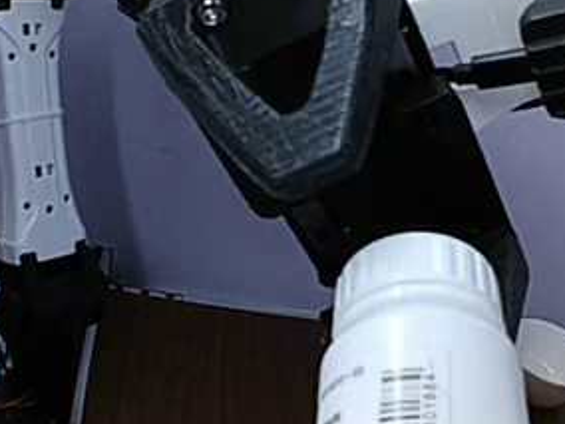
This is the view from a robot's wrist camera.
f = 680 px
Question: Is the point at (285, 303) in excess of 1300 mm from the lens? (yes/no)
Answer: no

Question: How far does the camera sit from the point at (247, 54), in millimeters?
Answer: 153

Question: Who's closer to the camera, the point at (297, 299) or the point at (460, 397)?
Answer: point at (460, 397)

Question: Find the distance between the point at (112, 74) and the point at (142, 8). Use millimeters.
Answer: 390

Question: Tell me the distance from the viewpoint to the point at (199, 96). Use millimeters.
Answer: 139

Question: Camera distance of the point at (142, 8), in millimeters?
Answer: 302

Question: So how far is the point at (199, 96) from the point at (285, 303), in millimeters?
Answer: 703

